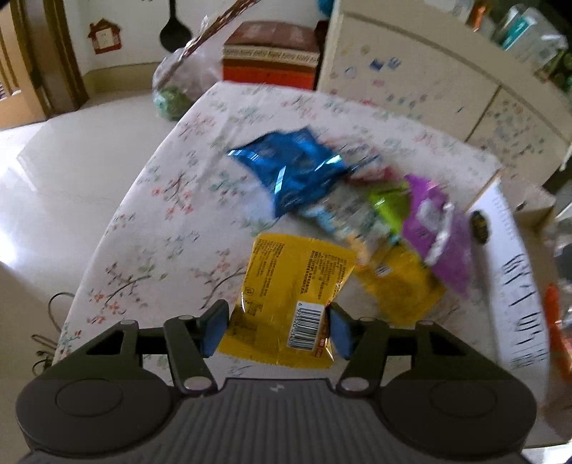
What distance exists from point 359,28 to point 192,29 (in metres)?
0.69

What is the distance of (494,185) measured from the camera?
20.9 centimetres

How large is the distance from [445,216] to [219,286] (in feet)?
0.67

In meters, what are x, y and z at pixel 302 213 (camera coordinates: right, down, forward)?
(0.021, -0.028, 0.226)

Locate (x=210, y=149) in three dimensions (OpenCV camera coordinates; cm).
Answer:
(-7.5, -10.8, 28.0)

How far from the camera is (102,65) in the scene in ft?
2.39

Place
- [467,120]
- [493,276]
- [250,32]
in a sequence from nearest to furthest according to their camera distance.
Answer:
[493,276]
[467,120]
[250,32]

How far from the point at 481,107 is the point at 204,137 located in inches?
16.85

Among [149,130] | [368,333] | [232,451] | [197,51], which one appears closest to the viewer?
[232,451]

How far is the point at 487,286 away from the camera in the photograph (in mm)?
218

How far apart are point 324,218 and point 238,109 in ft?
0.70

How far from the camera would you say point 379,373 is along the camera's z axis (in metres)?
0.07

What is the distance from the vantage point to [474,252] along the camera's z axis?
243mm

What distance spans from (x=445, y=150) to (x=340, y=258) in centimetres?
34.5

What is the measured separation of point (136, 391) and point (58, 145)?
1.05m

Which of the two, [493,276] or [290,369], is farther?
[493,276]

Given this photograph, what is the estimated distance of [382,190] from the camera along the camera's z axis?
0.826 feet

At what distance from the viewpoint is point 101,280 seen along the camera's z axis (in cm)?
19.4

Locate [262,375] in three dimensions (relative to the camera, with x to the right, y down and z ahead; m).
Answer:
(-0.011, 0.092, 0.172)

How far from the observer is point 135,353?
0.234 feet

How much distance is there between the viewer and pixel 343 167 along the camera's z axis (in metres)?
0.22

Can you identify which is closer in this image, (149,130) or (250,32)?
(250,32)
